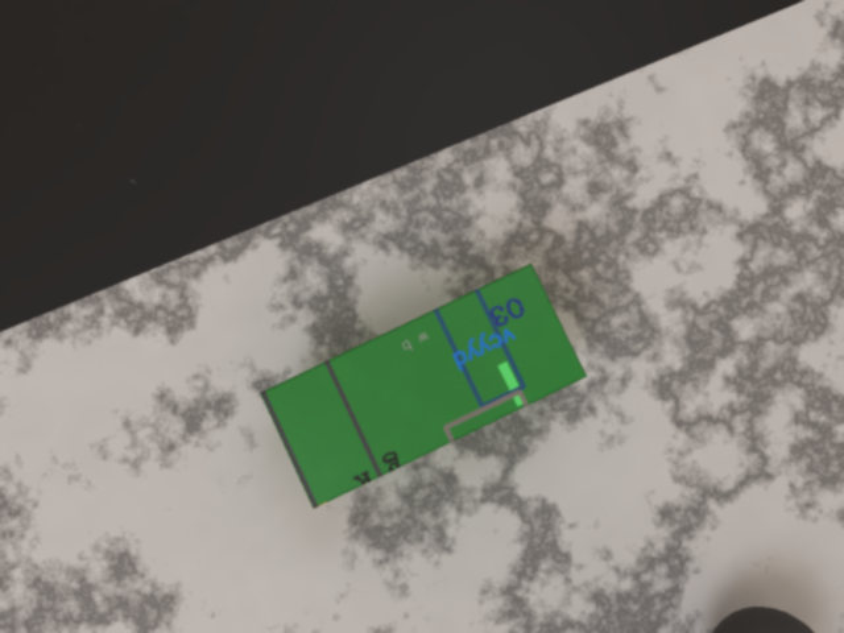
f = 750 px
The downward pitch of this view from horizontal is 86°.
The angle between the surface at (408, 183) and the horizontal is 0°.
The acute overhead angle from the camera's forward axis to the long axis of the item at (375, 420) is 66°.
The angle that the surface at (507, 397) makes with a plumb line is 90°.
